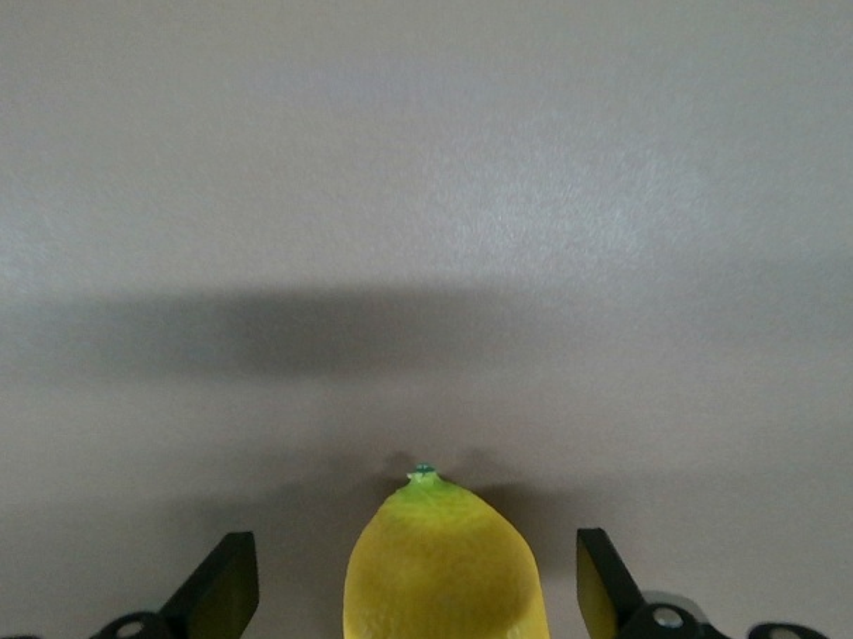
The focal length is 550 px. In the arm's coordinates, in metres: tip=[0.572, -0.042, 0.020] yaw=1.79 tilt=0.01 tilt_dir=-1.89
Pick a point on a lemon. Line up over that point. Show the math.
Lemon: at (444, 590)
Spot straight below the gripper: (418, 538)
Gap right in the image ≈ 0.008 m
Gap up in the image ≈ 0.000 m
Image right, in the arm's axes = (cos(yaw), sin(yaw)) = (cos(1.79), sin(1.79)) = (-0.217, 0.976)
Image up, in the arm's axes = (-sin(yaw), cos(yaw)) = (-0.976, -0.217)
Move = gap right × image right + gap up × image up = 0.008 × (-0.217, 0.976) + 0.000 × (-0.976, -0.217) = (-0.002, 0.008) m
New position = tip + move = (0.572, -0.042) + (-0.002, 0.008) = (0.570, -0.034) m
Length of the move = √((-0.002)² + 0.008²) = 0.008 m
Lined up before moving (within 0.02 m)? 0.008 < 0.02, so yes
